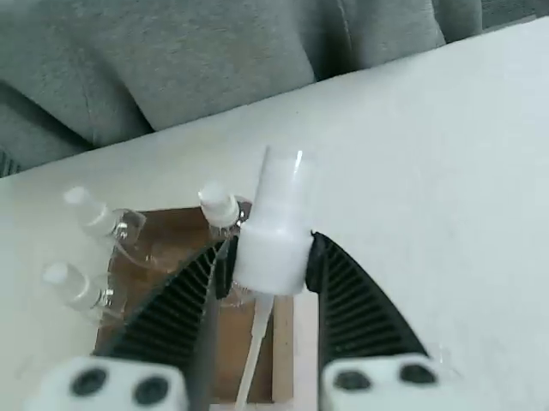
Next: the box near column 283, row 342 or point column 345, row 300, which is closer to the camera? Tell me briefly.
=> Looks like point column 345, row 300.
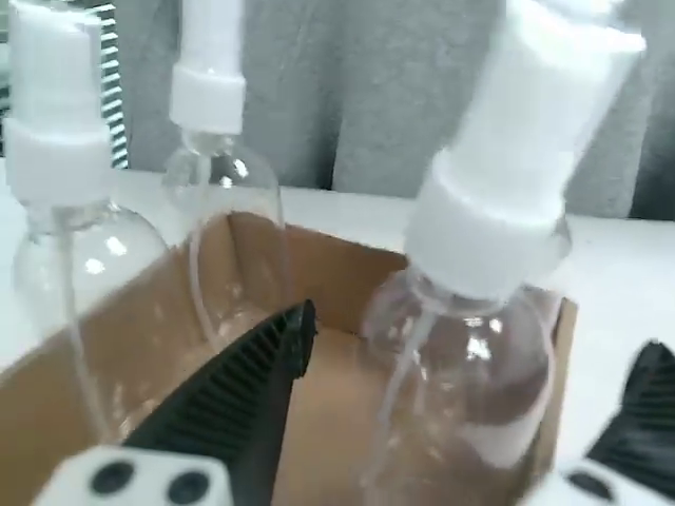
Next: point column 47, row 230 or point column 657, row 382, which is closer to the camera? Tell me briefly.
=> Looks like point column 657, row 382.
